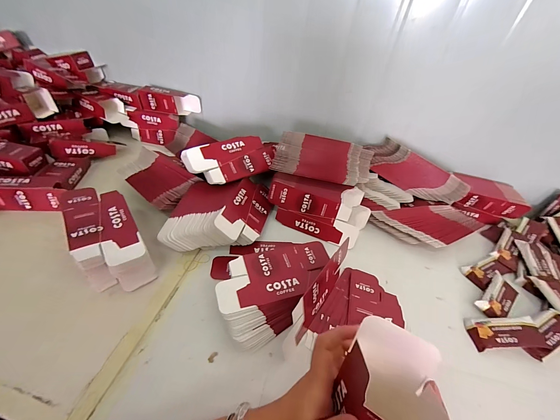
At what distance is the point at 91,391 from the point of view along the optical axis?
33.2 cm

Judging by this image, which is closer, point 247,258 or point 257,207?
point 247,258

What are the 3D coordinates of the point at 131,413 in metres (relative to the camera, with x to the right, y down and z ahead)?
(-0.192, 0.263, 0.320)

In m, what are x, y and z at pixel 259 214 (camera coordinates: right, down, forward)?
(-0.046, 0.010, 0.570)

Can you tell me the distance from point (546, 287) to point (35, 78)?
131.0 cm

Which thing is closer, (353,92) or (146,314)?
(146,314)

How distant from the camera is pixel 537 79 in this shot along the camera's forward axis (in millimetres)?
711

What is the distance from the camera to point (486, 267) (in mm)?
543

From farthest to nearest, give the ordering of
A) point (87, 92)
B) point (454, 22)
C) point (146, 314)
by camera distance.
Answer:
point (87, 92) > point (454, 22) > point (146, 314)

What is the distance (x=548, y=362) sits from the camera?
16.30 inches

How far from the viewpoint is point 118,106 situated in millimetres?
720

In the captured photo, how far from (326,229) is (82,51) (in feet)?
2.779

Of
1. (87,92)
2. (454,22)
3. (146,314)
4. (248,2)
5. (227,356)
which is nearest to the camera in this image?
(227,356)

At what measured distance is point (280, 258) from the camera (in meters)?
0.462

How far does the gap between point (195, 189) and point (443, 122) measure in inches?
26.29

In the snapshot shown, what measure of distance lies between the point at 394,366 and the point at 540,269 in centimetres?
59.4

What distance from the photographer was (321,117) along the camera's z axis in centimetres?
68.2

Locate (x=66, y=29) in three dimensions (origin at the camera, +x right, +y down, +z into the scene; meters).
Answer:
(-0.619, -0.524, 0.723)

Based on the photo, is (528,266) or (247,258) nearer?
(247,258)

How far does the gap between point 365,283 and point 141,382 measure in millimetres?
394

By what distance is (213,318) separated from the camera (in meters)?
0.411

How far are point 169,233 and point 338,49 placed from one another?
564 millimetres

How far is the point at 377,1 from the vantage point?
520 mm
